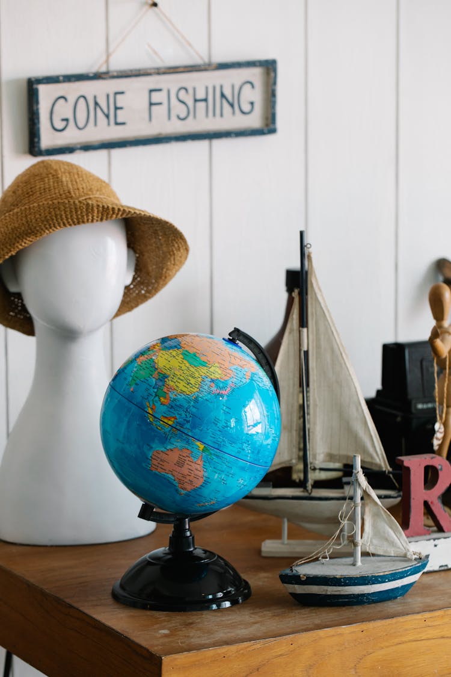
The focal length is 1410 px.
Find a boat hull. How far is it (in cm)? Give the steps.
Position in the image: (308, 505)
Edges: (239, 503), (397, 502)
Apparent size = sqrt((397 - 239)^2 + (503 - 502)^2) = 158 px
Real size ≈ 19.9 cm
Depth = focal length * real size / apparent size = 1410 * 19.9 / 158 = 177.6 cm
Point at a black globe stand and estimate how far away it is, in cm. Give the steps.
Position in the image: (180, 573)
Edges: (131, 565), (249, 585)
Apparent size = sqrt((249 - 131)^2 + (585 - 565)^2) = 120 px
Real size ≈ 13.7 cm
Depth = focal length * real size / apparent size = 1410 * 13.7 / 120 = 161.0 cm
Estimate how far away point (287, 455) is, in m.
1.806
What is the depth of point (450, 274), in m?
2.525
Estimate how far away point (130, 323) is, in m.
2.261
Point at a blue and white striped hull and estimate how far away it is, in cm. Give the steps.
Position in the image: (352, 580)
Edges: (285, 585), (420, 573)
Apparent size = sqrt((420 - 285)^2 + (585 - 573)^2) = 136 px
Real size ≈ 15.3 cm
Depth = focal length * real size / apparent size = 1410 * 15.3 / 136 = 158.6 cm
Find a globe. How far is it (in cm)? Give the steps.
Position in the image: (190, 423)
Edges: (153, 504), (228, 339)
Apparent size = sqrt((228 - 153)^2 + (504 - 339)^2) = 181 px
Real size ≈ 19.9 cm
Depth = focal length * real size / apparent size = 1410 * 19.9 / 181 = 155.0 cm
